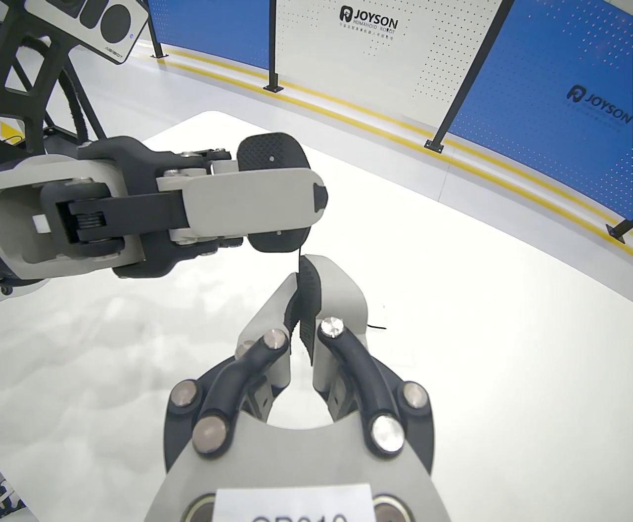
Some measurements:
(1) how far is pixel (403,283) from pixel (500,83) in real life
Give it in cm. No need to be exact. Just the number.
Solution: 184
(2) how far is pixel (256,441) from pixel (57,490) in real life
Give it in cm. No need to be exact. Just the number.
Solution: 26
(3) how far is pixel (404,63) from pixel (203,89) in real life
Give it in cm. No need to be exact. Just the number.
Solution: 158
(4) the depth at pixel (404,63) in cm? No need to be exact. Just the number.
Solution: 144
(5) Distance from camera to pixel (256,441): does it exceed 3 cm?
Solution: Yes
